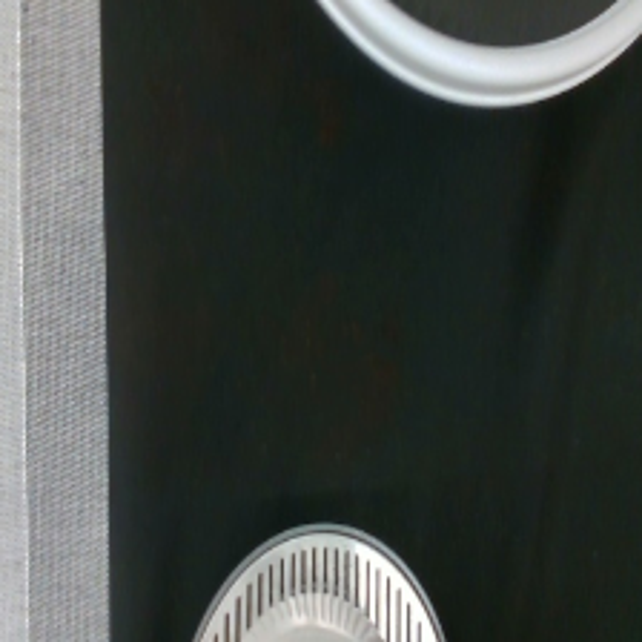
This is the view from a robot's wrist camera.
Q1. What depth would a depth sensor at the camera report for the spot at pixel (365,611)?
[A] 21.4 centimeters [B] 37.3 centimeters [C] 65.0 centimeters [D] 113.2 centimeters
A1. B

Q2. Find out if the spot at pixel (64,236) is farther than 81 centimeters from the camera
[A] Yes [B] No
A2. B

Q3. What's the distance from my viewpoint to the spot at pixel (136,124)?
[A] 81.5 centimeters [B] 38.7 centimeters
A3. B

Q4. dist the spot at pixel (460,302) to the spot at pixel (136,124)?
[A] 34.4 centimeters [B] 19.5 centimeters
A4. B

